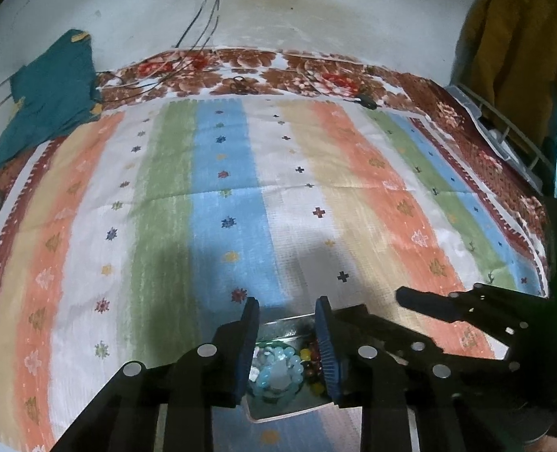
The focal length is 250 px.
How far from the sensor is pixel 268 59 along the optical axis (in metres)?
0.78

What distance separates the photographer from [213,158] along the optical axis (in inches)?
18.06

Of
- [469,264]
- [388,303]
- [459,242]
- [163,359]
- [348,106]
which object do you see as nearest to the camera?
[163,359]

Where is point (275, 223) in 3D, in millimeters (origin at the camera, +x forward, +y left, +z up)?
(372, 4, 3)

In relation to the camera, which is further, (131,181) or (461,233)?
(461,233)

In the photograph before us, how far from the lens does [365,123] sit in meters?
0.65

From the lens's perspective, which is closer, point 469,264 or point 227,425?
point 227,425

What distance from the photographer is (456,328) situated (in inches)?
11.42

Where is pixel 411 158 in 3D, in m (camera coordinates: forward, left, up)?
(0.581, -0.350, 0.185)

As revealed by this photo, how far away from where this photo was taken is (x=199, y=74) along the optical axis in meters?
0.71

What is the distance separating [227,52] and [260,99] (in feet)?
1.13

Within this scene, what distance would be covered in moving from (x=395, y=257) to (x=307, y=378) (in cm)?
23.3

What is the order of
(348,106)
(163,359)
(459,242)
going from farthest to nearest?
(348,106) → (459,242) → (163,359)

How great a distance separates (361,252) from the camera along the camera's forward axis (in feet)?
1.18

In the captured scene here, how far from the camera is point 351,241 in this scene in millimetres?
369

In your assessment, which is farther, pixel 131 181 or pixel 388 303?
pixel 131 181

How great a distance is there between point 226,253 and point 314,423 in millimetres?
239

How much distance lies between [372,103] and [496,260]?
0.64m

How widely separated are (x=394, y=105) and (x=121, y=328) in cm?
103.0

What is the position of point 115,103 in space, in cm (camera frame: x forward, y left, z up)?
(58.8, 50.7, 39.0)

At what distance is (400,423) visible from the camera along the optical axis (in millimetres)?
41

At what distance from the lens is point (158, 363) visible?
222mm

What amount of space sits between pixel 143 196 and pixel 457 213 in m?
0.64
